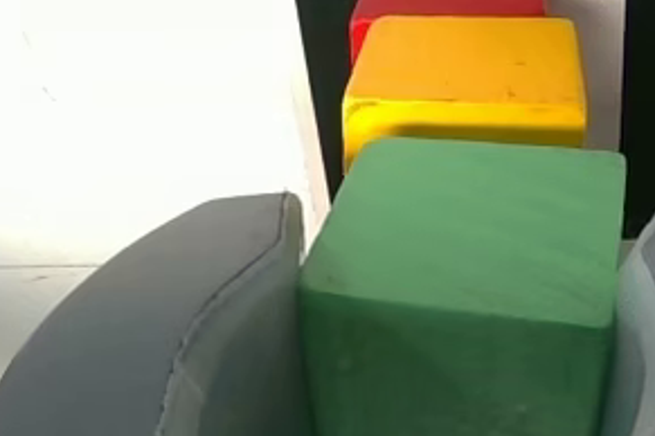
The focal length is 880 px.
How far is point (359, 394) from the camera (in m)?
0.115
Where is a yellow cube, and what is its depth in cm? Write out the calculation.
Location: (460, 79)
Opposite edges: (344, 95), (581, 70)
Apparent span = sqrt((581 - 344)^2 + (95 - 70)^2) = 238 px
Physical span ≈ 4.1 cm
Depth = focal length * physical span / apparent span = 880 * 4.1 / 238 = 15.2 cm
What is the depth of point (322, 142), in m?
0.244
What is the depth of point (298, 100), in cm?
23.8
